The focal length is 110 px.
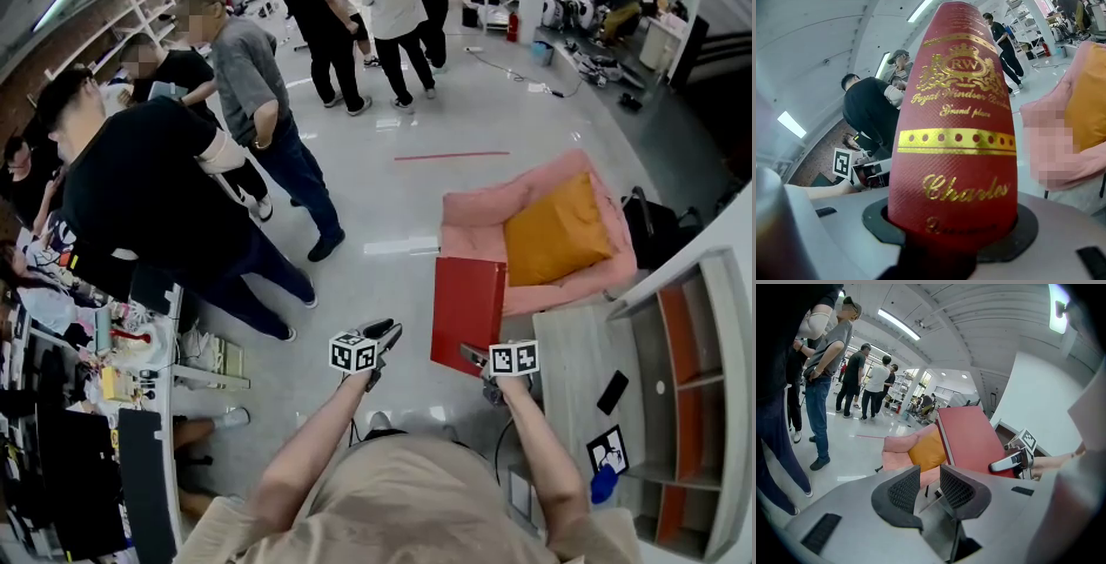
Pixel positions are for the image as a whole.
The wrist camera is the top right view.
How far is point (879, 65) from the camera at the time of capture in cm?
252.7

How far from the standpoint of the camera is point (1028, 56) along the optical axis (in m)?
1.984

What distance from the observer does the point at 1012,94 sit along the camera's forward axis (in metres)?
1.670

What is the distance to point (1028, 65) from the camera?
73.93 inches

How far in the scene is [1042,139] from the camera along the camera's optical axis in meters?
0.475

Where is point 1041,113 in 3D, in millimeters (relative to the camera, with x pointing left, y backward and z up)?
(-748, -486, 170)

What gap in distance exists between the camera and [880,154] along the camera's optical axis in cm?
110.3

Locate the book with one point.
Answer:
(955, 115)

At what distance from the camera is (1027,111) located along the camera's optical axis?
56.4cm

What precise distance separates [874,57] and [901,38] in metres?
1.002

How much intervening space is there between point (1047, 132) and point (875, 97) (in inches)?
50.48

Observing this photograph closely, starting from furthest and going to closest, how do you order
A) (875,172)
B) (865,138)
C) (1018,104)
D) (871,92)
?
(1018,104)
(865,138)
(871,92)
(875,172)

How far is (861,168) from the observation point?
22.7 cm

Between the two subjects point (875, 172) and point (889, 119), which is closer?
point (875, 172)

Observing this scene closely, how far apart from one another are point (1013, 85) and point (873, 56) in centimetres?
382.2

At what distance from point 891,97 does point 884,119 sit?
6.87 inches

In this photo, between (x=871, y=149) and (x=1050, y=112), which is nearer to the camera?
(x=1050, y=112)

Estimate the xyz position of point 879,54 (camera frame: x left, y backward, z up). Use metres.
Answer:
(1.646, -2.579, 2.465)
